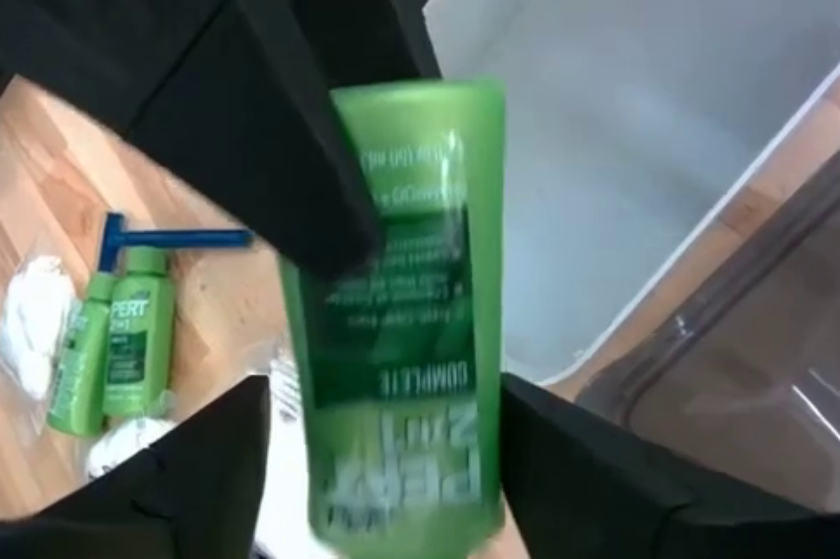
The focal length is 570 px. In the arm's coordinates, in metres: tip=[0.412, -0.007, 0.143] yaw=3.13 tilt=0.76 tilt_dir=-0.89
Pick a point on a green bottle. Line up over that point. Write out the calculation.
Green bottle: at (139, 341)
Spot straight below the gripper: (391, 407)
Error right in the picture ≈ -0.209 m
Error up in the picture ≈ 0.044 m
Picture right, in the arm's axes = (cos(yaw), sin(yaw)) = (cos(3.13), sin(3.13)) = (-1.000, 0.012)
Picture up, in the arm's axes = (-sin(yaw), cos(yaw)) = (-0.012, -1.000)
Move = error right × picture right + error up × picture up = -0.209 × (-1.000, 0.012) + 0.044 × (-0.012, -1.000) = (0.208, -0.047) m
Goal = tip + move = (0.412, -0.007) + (0.208, -0.047) = (0.620, -0.054) m
Distance to move = √(0.208² + (-0.047)²) = 0.213 m
Lined up to begin with (within 0.02 m)? 0.213 ≥ 0.02, so no
